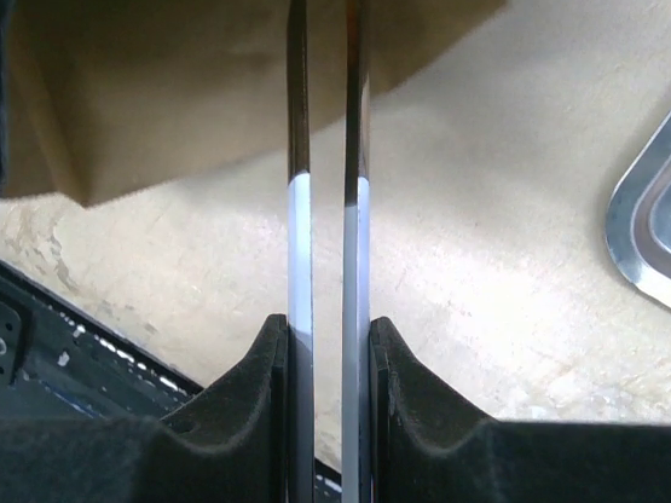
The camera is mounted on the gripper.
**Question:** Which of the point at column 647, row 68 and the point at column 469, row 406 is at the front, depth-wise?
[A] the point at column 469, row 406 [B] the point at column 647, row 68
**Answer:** [A]

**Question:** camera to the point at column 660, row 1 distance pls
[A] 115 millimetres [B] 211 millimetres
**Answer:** [B]

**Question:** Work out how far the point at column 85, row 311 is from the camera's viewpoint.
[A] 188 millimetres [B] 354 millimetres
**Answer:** [B]

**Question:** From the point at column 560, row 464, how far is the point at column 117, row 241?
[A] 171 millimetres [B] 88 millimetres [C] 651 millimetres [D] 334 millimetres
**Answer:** [D]

